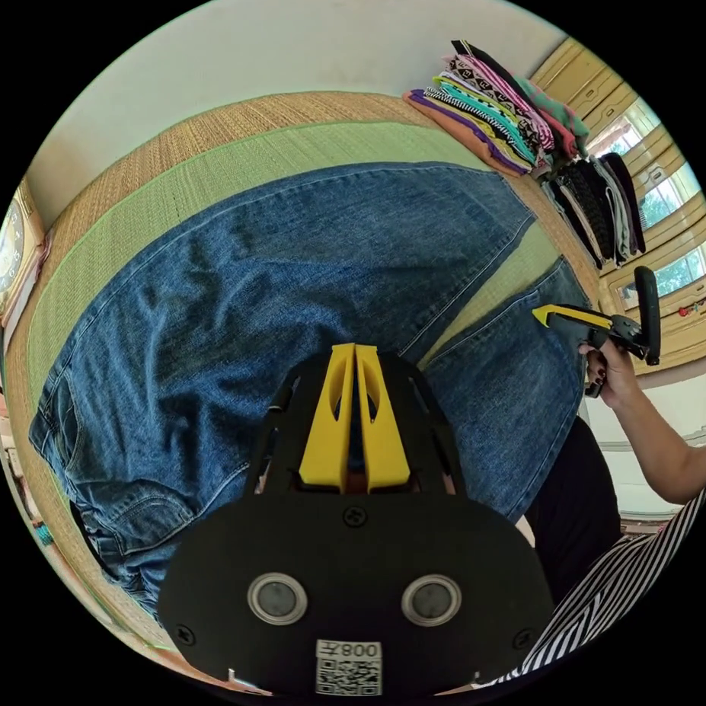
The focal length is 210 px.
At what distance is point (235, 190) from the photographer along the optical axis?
215mm

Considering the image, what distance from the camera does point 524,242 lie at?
338 mm

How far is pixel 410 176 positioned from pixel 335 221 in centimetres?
19.7

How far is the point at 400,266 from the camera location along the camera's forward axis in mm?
235

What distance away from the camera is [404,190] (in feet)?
0.909

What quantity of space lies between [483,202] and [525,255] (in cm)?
13.9

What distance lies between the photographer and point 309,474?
0.062 metres

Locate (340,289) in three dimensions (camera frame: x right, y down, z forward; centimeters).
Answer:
(-1.2, -6.4, 21.0)

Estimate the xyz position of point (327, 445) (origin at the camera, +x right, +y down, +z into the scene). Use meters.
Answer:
(-0.009, 0.033, 0.071)

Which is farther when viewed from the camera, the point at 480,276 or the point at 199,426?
the point at 480,276

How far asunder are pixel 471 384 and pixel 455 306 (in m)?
0.094

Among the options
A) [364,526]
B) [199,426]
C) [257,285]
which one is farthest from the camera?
[257,285]

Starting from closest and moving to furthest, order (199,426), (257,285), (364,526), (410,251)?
(364,526) → (199,426) → (257,285) → (410,251)

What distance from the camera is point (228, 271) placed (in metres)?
0.189

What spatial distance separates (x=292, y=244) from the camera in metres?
0.214

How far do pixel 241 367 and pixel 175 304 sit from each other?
0.104 m

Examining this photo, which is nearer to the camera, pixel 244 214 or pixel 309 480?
pixel 309 480

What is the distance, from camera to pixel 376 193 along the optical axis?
0.261m

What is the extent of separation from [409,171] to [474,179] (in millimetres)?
206

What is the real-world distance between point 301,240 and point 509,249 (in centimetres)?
36.5

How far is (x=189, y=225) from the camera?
0.625 feet

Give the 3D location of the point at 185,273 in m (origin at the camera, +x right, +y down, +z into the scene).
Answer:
(-0.179, -0.086, 0.179)
